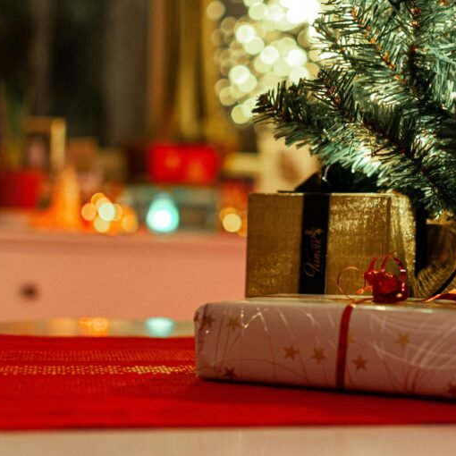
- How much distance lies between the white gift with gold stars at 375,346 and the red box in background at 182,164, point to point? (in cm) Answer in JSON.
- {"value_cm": 219.9}
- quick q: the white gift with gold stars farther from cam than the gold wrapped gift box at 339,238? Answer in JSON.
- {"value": false}
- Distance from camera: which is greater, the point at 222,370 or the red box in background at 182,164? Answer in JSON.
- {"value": "red box in background at 182,164"}
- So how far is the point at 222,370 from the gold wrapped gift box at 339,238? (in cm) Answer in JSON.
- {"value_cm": 17.6}
